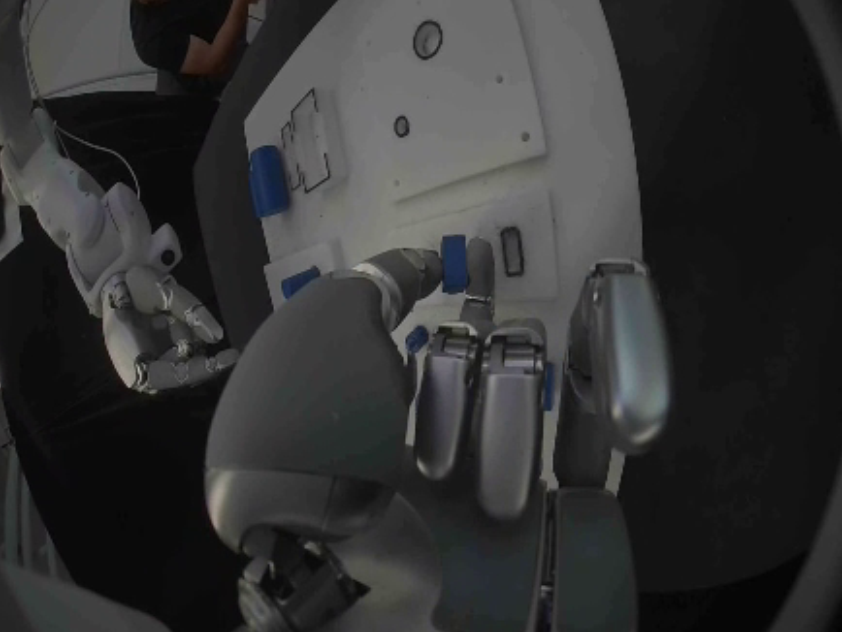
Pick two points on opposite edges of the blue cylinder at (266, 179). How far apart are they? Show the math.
Real size ≈ 5.9 cm
Edges: (260, 148), (273, 213)
Apparent size = √((273 − 260)² + (213 − 148)²) = 66 px
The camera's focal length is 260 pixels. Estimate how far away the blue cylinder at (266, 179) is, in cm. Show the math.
Depth = focal length × real size ÷ apparent size = 260 × 5.9 ÷ 66 = 23.2 cm
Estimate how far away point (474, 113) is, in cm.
13.9
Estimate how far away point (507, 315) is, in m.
0.165
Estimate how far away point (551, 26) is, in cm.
10.6
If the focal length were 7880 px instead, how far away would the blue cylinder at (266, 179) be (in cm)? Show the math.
Depth = focal length × real size ÷ apparent size = 7880 × 5.9 ÷ 66 = 704.4 cm
